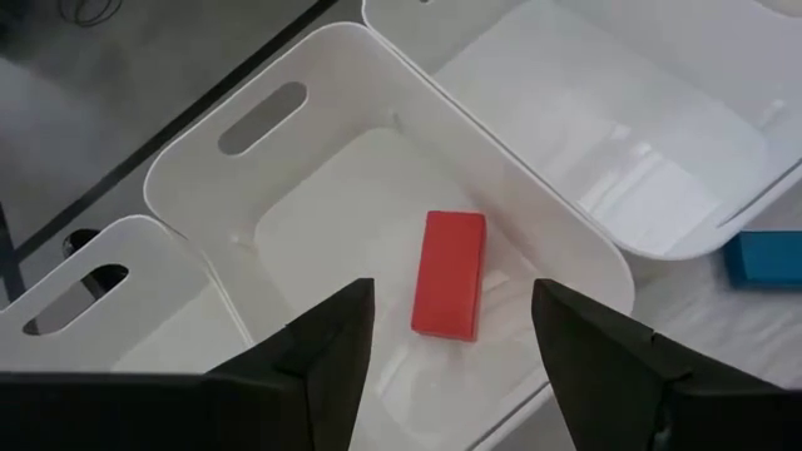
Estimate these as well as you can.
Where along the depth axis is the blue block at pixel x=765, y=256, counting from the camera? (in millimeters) ~183 mm
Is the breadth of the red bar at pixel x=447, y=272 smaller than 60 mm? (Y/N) Y
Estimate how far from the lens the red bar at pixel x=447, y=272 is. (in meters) ~0.195 m
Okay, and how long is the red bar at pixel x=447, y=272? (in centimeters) ~6.3 cm
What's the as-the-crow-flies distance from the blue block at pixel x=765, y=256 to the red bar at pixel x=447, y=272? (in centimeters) ~14.4 cm
